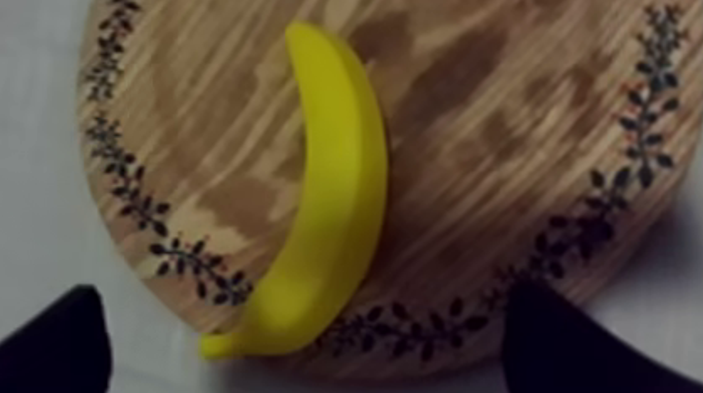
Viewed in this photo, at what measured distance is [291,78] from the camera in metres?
0.294

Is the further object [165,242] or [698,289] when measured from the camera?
[165,242]

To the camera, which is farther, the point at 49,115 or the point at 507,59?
the point at 49,115

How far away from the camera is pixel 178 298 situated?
0.926 feet

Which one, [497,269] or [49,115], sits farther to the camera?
[49,115]

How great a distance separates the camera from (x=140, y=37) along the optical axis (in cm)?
31.8

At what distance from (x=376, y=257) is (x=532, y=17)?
0.398 ft

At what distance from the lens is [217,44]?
0.309 metres

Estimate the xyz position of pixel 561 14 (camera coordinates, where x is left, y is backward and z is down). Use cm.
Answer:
(-9.0, -26.1, -7.7)

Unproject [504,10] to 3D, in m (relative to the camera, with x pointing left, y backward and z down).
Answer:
(-0.066, -0.269, -0.079)

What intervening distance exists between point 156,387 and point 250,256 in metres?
0.079

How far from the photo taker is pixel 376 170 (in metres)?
0.250

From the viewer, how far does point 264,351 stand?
0.248 m

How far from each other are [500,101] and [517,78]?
0.013 meters

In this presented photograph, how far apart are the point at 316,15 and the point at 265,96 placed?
1.75 inches

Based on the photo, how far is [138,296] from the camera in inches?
11.74

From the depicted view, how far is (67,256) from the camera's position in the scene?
315mm

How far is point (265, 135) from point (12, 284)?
170 mm

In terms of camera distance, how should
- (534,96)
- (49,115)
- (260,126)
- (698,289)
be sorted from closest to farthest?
(698,289) < (534,96) < (260,126) < (49,115)

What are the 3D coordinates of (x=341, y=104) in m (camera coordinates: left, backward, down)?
(0.004, -0.248, -0.035)

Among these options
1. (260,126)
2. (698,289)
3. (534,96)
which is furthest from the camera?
(260,126)

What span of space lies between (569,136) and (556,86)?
0.023 m

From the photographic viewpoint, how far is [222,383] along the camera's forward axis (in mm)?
277
